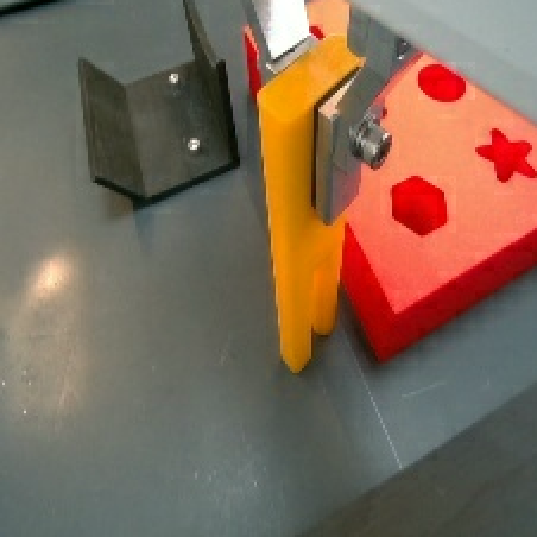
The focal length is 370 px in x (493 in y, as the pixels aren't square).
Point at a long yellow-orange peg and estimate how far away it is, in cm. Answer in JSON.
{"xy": [307, 255], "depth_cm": 17.6}
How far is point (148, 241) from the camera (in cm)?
27.8
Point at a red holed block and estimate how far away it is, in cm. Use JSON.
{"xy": [469, 196], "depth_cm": 22.4}
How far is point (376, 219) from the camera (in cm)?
21.8
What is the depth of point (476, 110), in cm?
25.9
